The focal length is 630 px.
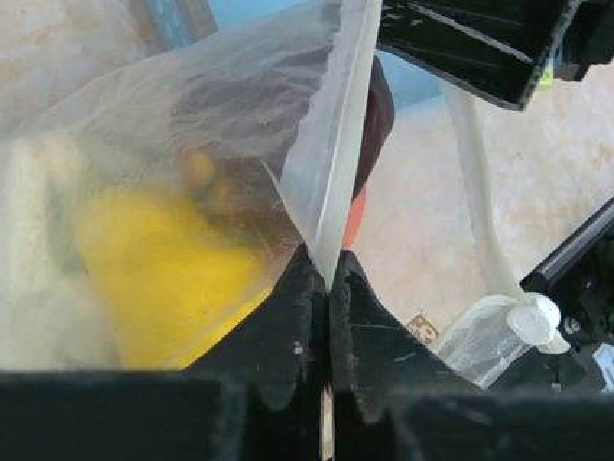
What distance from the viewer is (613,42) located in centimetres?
19.6

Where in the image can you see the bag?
(137,142)

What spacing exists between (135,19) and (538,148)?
354 mm

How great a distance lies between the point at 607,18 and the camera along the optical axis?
18.8 centimetres

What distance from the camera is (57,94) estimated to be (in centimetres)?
34.7

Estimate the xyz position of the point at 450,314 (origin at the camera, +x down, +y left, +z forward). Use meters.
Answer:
(0.061, -0.106, 0.463)

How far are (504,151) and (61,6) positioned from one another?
1.165 ft

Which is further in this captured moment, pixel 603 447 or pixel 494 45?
pixel 494 45

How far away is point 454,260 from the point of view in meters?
0.472

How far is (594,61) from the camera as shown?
20.4 centimetres

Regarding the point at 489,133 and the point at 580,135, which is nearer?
the point at 489,133

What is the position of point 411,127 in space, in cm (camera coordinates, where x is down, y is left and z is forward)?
(-7.9, -7.9, 47.1)

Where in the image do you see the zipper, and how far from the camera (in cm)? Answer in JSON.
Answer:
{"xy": [347, 113], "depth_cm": 14.4}

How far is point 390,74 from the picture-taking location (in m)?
0.457

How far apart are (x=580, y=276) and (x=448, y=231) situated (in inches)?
5.53

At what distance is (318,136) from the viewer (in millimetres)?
148

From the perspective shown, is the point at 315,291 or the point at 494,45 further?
the point at 494,45

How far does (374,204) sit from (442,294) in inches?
3.36

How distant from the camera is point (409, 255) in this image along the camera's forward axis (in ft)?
1.484
